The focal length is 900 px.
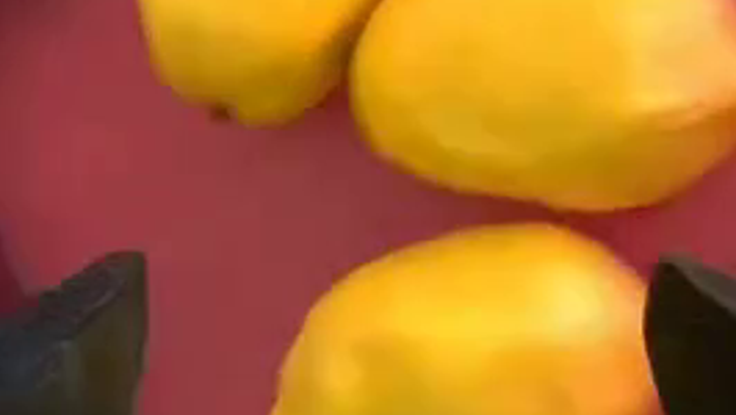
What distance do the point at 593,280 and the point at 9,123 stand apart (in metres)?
0.161

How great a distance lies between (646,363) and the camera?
151mm

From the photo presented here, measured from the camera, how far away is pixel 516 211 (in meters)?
0.184

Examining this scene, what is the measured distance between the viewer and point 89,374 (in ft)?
0.292

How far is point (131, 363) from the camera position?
0.344 feet

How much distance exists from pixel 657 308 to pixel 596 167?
41 millimetres

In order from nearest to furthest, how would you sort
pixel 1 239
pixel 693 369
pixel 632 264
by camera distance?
pixel 693 369 < pixel 632 264 < pixel 1 239

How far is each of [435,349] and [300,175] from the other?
67mm

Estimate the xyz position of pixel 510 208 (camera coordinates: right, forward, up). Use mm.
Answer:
(29, 185, 0)

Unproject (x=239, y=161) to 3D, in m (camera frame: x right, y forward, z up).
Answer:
(-0.031, 0.211, 0.011)

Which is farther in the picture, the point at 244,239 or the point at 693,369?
the point at 244,239

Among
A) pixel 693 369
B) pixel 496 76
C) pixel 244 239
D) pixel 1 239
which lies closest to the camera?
pixel 693 369

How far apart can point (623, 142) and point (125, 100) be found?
13.1cm

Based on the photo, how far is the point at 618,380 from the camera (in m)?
0.148

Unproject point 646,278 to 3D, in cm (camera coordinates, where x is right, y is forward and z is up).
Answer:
(5.3, 17.8, -1.3)

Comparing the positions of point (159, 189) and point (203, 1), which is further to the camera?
point (159, 189)

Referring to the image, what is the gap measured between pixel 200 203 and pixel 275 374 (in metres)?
0.044

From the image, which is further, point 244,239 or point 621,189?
point 244,239

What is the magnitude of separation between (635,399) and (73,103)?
0.154 metres

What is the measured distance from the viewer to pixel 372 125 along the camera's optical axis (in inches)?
6.15

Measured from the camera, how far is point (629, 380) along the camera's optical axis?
0.149 meters

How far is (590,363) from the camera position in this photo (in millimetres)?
147

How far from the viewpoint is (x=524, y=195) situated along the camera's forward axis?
0.497ft
